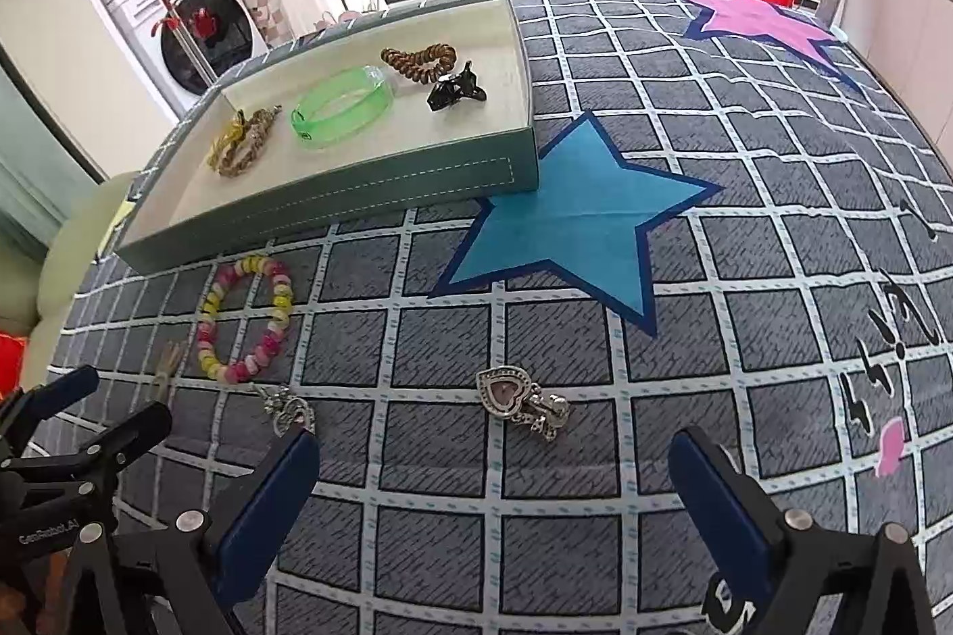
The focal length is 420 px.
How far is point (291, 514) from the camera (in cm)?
8.3
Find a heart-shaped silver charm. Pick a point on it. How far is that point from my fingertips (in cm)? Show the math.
Where the fingertips would meet: at (495, 427), depth ≈ 12.9 cm
Heart-shaped silver charm: at (519, 398), depth ≈ 13.7 cm
Forward = object depth − fingertip depth = 13.7 − 12.9 = 0.8 cm
Right of the fingertips ≈ 0.8 cm
Down from the fingertips ≈ -0.8 cm
Straight-line distance = √(forward² + right² + down²) = √(0.8² + 0.8² + (-0.8)²) = 1.4 cm
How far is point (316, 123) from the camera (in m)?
0.225
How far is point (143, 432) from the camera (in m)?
0.127
